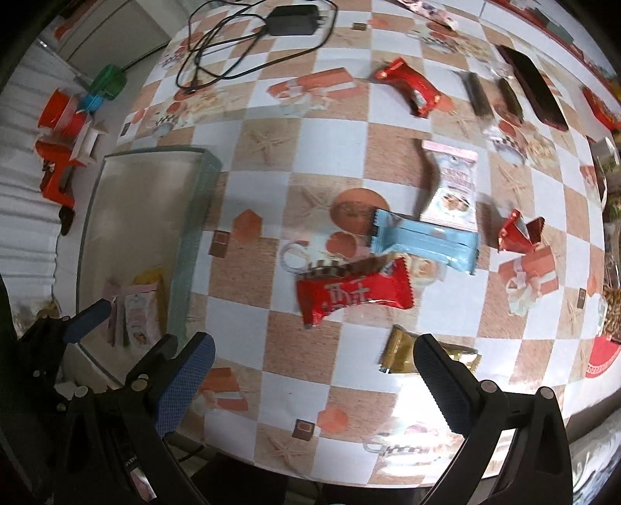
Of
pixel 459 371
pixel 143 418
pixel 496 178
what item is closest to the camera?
pixel 143 418

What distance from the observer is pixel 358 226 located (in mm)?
200

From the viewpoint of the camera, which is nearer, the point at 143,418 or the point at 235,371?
the point at 143,418

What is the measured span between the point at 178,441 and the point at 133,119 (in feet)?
1.59

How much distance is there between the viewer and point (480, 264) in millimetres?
181

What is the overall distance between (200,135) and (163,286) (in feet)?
0.58

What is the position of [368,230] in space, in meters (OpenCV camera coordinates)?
(0.047, -0.029, 0.199)

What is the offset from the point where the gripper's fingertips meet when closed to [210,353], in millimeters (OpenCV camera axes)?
(-46, 2, -35)

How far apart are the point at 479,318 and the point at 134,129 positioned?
50.7 cm

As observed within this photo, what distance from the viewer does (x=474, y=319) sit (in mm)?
181

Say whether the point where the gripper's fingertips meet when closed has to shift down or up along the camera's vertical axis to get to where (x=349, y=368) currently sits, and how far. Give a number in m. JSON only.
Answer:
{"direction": "down", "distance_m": 0.056}

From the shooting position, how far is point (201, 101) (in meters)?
0.23

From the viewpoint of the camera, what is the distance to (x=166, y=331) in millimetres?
188

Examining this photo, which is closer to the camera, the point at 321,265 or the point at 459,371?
the point at 459,371

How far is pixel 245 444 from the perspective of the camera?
0.21m

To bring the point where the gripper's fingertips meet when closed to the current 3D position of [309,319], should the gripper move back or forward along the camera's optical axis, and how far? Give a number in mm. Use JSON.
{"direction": "forward", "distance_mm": 61}

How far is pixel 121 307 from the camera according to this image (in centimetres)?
23.2

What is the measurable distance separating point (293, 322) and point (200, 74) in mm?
360

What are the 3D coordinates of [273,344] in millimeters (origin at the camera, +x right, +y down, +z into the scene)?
(-36, 73, 209)

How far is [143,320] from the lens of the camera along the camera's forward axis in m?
0.19

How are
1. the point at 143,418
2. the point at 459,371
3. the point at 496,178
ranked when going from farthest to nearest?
the point at 496,178, the point at 459,371, the point at 143,418

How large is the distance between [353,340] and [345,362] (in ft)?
0.07

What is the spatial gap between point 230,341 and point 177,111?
0.30 metres

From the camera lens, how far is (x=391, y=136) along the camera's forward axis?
7.72 inches

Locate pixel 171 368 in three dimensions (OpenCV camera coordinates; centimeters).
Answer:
(-5.1, 3.7, 7.0)

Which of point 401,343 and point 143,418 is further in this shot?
point 401,343

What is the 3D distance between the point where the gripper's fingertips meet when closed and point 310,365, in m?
0.09
